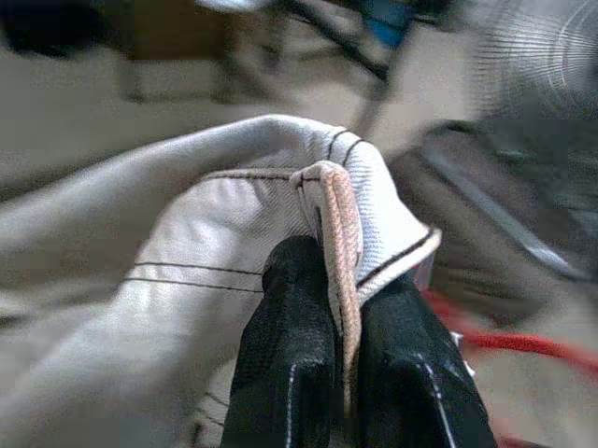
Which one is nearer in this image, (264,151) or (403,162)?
(264,151)

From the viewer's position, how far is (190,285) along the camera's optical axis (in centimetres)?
11.3

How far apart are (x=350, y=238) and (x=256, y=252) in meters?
0.046

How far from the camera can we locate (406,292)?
6.5 centimetres

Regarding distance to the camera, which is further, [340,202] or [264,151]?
[264,151]

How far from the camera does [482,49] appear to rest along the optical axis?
0.639 metres

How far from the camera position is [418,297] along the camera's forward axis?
66 millimetres

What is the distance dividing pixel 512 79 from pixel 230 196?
68.9 cm

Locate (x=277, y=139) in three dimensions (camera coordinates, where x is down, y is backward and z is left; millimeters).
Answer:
(-24, -105, 6)

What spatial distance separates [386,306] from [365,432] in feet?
0.067

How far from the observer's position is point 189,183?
12.4 centimetres

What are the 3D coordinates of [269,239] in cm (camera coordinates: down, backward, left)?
(0.4, -10.5, 0.8)

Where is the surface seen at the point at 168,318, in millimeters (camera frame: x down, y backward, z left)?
(27, -112, 39)

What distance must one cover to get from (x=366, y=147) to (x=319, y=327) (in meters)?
0.043

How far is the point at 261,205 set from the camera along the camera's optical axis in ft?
0.349

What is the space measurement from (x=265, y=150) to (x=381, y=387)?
0.235 feet

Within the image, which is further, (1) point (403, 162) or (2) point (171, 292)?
(1) point (403, 162)

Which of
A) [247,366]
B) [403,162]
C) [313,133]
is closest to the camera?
[247,366]

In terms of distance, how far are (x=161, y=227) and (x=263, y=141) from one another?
0.043 m

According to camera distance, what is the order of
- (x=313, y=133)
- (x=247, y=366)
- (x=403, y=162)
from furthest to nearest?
(x=403, y=162) > (x=313, y=133) > (x=247, y=366)

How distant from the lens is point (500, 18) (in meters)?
0.606

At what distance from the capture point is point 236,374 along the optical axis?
61mm

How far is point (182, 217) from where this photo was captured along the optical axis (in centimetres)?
11.7
